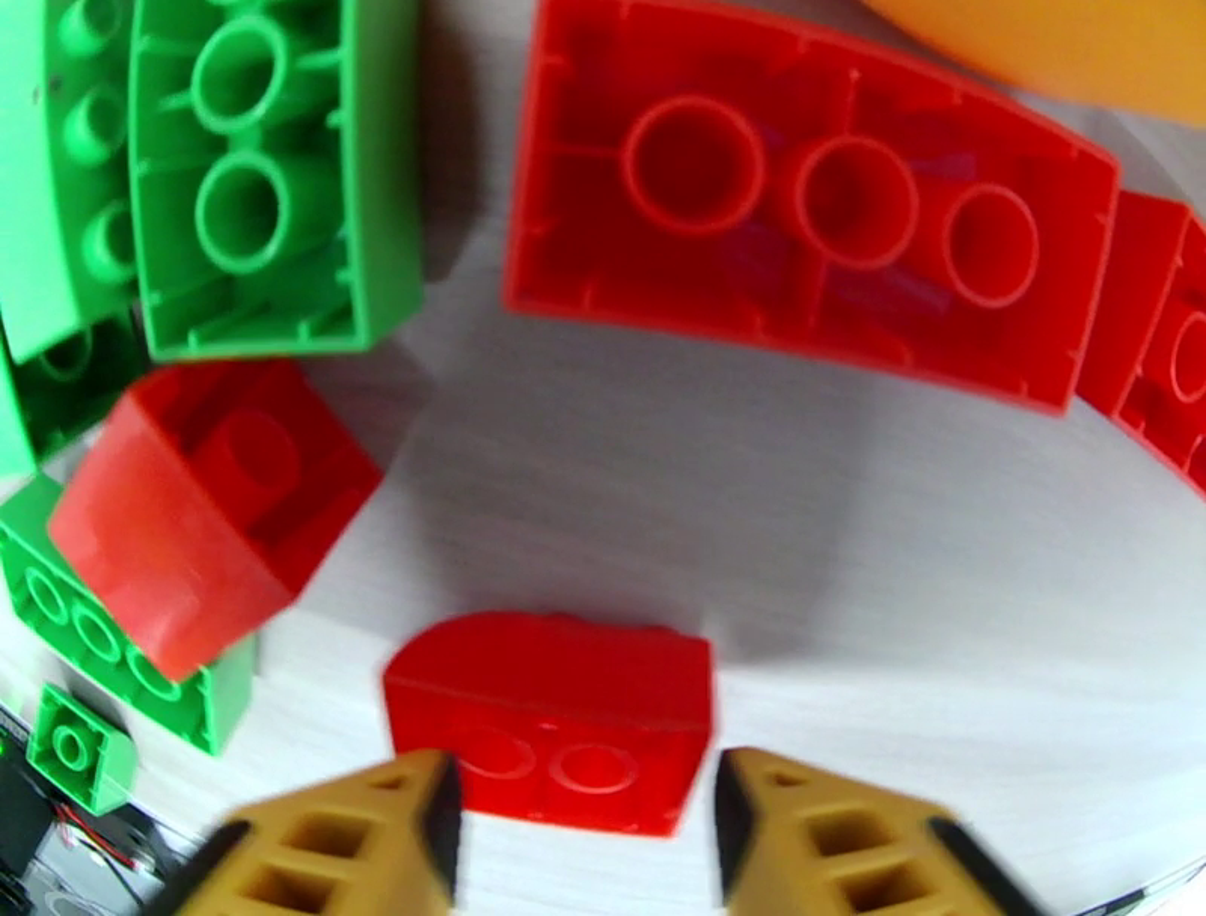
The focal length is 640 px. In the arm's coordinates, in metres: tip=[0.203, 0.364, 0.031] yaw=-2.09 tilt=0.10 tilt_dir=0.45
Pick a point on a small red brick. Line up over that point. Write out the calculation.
Small red brick: pixel (550, 722)
Going straight down, the gripper lands at: (613, 782)
Error right in the picture ≈ -0.009 m
Error up in the picture ≈ 0.017 m
Picture right, in the arm's axes = (cos(yaw), sin(yaw)) = (cos(-2.09), sin(-2.09)) = (-0.496, -0.868)
Picture up, in the arm's axes = (-sin(yaw), cos(yaw)) = (0.868, -0.496)
Move = error right × picture right + error up × picture up = -0.009 × (-0.496, -0.868) + 0.017 × (0.868, -0.496) = (0.019, -0.001) m
New position = tip + move = (0.203, 0.364) + (0.019, -0.001) = (0.222, 0.363) m
Distance to move = √(0.019² + (-0.001)²) = 0.019 m
Already lined up (within 0.02 m)? 0.019 < 0.02, so yes
